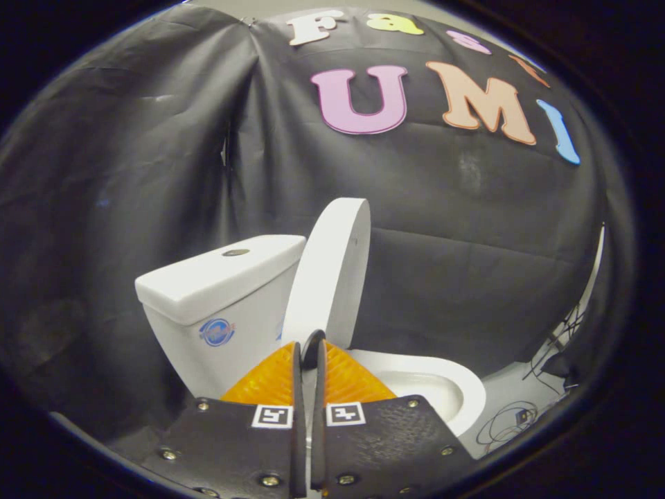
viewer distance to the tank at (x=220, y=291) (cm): 23.6
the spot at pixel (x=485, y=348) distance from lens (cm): 64.1
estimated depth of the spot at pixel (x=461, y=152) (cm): 56.5
